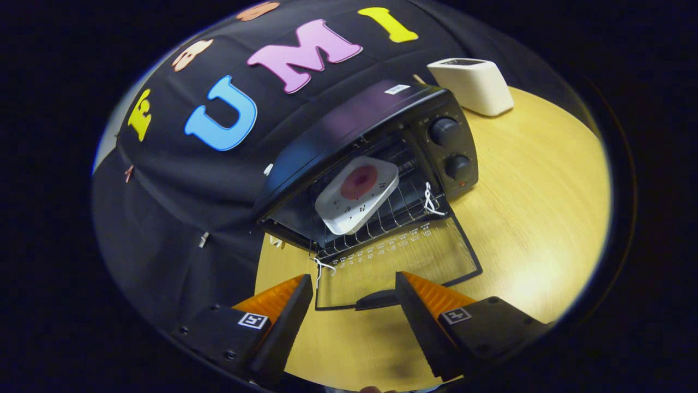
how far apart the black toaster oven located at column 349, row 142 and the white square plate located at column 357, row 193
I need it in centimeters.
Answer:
about 13.6 cm
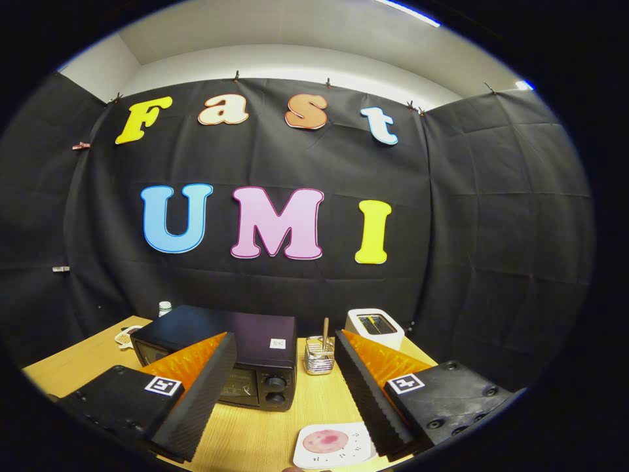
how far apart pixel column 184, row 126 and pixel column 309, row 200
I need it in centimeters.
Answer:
about 71.1 cm
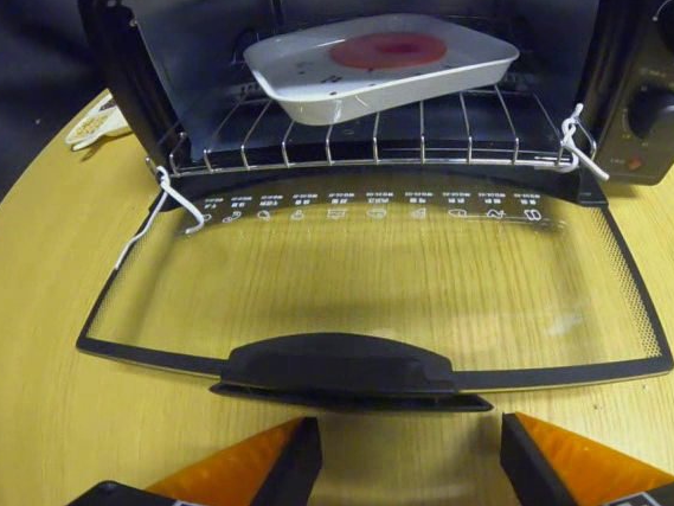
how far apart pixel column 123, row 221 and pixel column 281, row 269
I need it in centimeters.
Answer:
about 15.6 cm
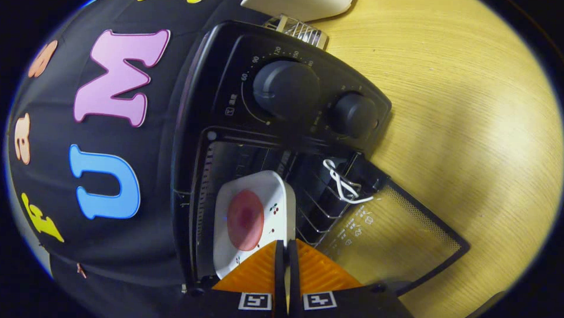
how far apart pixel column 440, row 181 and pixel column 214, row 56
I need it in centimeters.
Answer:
about 21.0 cm
